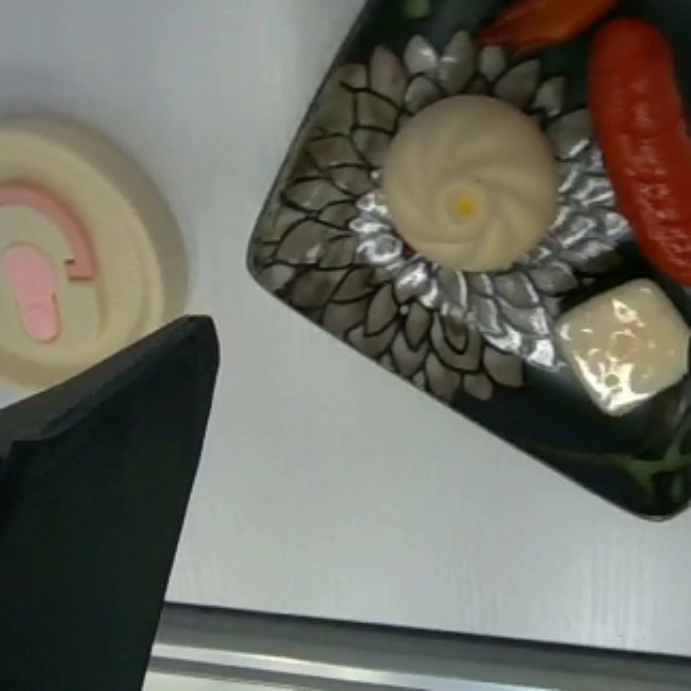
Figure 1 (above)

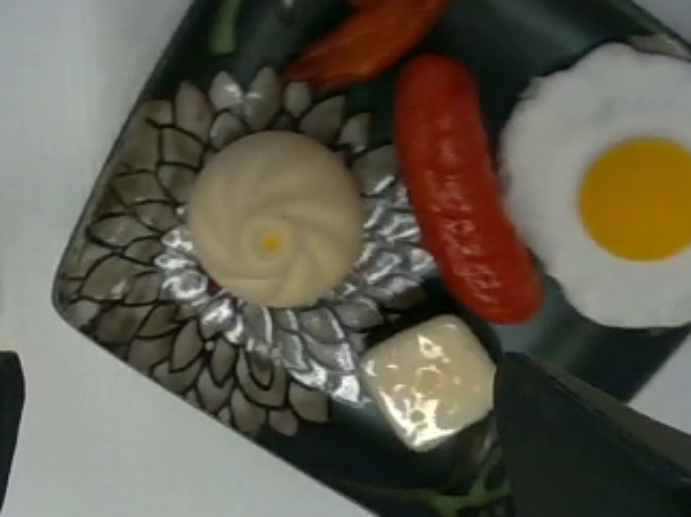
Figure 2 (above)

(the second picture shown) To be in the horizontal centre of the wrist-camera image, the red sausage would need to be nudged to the left.
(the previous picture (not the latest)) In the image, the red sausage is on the right.
